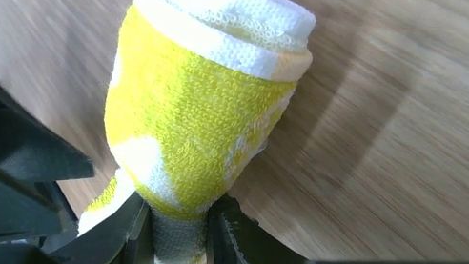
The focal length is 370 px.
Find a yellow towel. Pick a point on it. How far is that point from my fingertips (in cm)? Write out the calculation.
Where the fingertips would meet: at (181, 194), depth ≈ 14.9 cm
Yellow towel: at (213, 56), depth ≈ 9.3 cm
Ahead = object depth − fingertip depth = 9.3 − 14.9 = -5.6 cm
Right of the fingertips ≈ 0.9 cm
Down from the fingertips ≈ -4.1 cm
Distance = √(ahead² + right² + down²) = √((-5.6)² + 0.9² + (-4.1)²) = 7.0 cm
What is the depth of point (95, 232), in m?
0.094
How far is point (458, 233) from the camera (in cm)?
9.8
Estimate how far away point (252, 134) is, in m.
0.105
